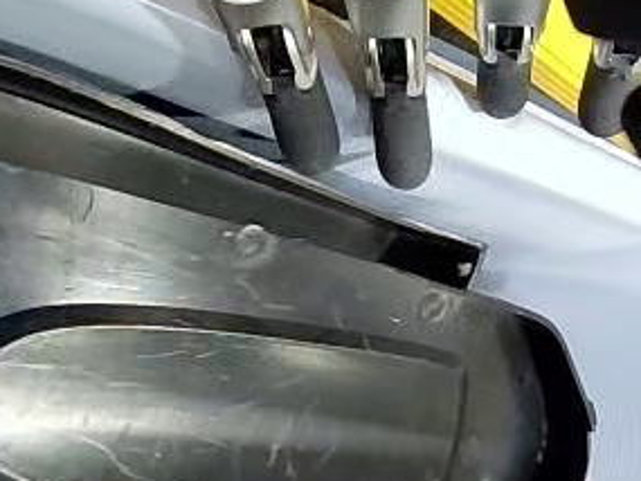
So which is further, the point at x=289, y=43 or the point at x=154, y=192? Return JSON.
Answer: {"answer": "point at x=154, y=192"}
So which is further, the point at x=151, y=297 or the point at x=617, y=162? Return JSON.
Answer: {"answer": "point at x=617, y=162"}
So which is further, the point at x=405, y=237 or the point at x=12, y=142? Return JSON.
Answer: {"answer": "point at x=405, y=237"}
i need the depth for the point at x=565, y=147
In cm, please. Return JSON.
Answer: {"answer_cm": 20.4}
